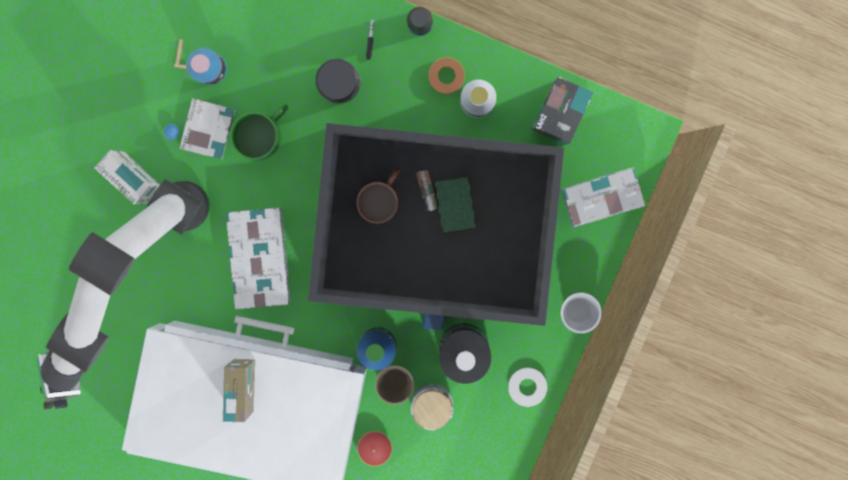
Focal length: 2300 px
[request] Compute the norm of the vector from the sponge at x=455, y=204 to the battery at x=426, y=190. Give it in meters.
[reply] They're about 0.06 m apart.
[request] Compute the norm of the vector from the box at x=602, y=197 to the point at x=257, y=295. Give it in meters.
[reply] They're about 0.62 m apart.
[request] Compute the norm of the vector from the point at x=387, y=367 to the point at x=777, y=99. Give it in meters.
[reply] They're about 1.26 m apart.
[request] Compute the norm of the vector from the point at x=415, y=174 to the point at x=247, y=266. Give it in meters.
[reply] They're about 0.34 m apart.
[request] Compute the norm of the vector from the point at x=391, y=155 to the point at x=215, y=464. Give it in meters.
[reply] They're about 0.63 m apart.
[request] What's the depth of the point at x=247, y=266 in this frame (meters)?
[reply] Roughly 4.01 m from the viewpoint.
